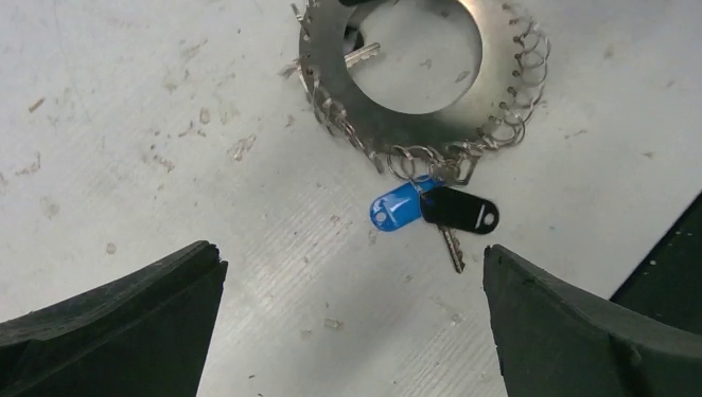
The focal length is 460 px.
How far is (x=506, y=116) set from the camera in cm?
28.5

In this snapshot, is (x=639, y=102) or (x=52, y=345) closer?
(x=52, y=345)

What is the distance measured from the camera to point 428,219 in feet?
0.900

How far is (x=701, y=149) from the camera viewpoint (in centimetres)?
27.5

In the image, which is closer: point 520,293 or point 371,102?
point 520,293

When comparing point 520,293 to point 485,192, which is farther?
point 485,192

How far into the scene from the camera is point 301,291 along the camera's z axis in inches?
10.84

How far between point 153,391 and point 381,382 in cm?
18.4

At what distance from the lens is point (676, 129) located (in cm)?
27.8

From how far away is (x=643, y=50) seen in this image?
0.942 feet

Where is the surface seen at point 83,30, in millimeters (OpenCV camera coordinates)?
(-180, -113, 311)

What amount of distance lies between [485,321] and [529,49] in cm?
17.4

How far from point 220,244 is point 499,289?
0.197 meters

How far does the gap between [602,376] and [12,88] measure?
369 millimetres

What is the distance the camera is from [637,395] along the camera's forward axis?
0.201 feet

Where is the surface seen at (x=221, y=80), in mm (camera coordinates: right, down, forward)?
(-84, -76, 300)

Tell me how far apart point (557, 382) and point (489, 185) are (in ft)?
0.659

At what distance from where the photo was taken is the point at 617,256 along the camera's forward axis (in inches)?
10.54

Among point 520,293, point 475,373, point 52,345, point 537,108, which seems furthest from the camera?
point 537,108

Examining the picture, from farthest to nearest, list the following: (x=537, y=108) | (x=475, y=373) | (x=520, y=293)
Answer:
(x=537, y=108)
(x=475, y=373)
(x=520, y=293)

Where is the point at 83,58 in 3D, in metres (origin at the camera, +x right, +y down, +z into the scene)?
(-0.177, -0.093, 0.308)

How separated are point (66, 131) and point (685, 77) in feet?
1.309

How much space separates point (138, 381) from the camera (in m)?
0.098
